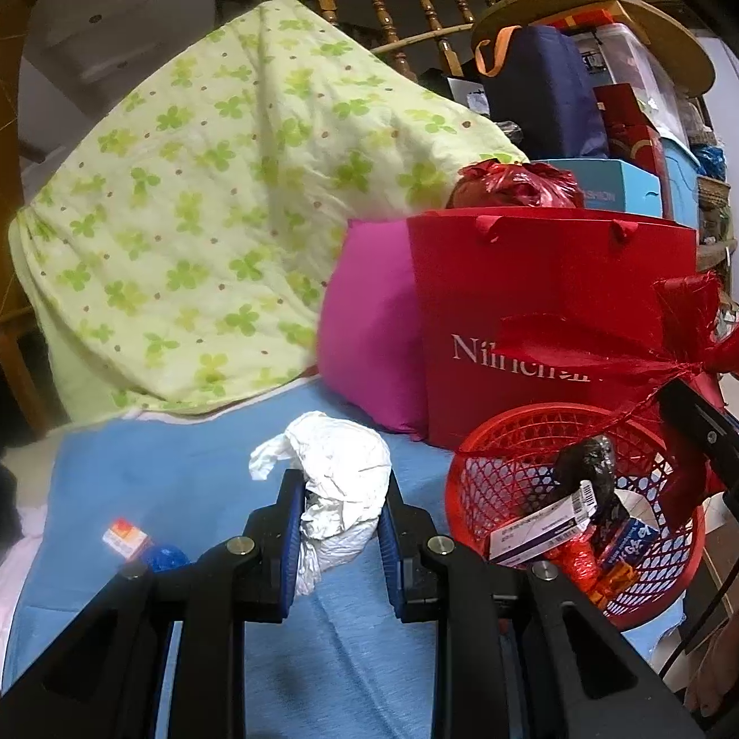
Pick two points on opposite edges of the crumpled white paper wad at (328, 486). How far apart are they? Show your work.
Actual size ≈ 5.3 cm
Endpoints: (302, 414), (355, 558)
Apparent size = sqrt((355 - 302)^2 + (558 - 414)^2) = 153 px
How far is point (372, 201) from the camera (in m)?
0.689
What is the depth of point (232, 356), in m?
0.923
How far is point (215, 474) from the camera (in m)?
0.577
